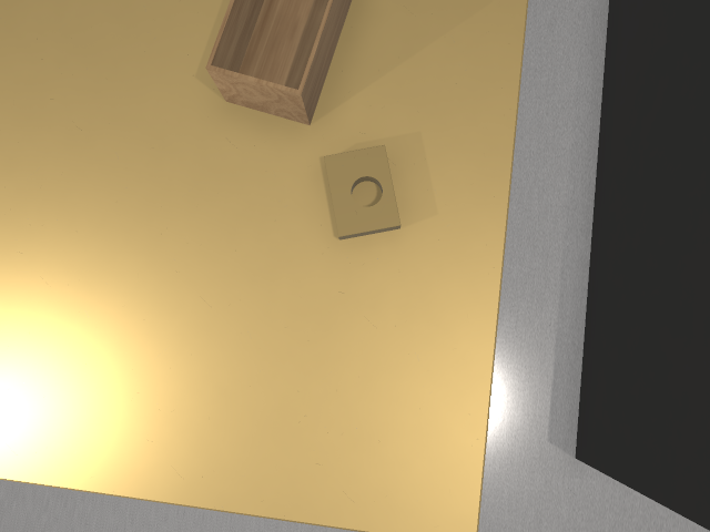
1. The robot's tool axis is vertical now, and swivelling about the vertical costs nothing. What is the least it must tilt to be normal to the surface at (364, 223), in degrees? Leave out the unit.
0
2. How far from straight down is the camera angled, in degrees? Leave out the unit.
8
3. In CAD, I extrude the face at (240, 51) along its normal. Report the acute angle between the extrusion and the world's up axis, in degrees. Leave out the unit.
88
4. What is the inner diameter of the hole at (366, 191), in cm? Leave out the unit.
3.2
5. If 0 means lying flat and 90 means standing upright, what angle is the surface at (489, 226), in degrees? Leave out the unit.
0
